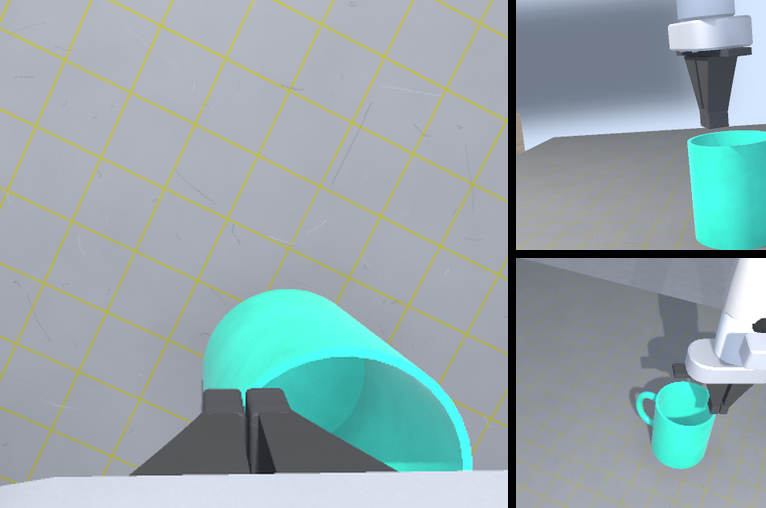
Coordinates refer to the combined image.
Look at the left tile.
Along the viewing direction, how far away is the surface at x=233, y=174, in mm?

about 251mm

How far from the camera would you say the mug seen at x=337, y=386 is, in mm?

about 266mm

How far do you reckon the mug seen at x=337, y=386 is from the surface at x=233, y=174, in mm?

about 118mm

Please give distance of the surface at x=281, y=141 from the surface at x=450, y=142. Give it in mm.

about 83mm

Tell me the distance from the viewpoint to the surface at x=480, y=4. Give it in mm.

about 256mm

Depth reading at the surface at x=78, y=118, in mm?

about 239mm

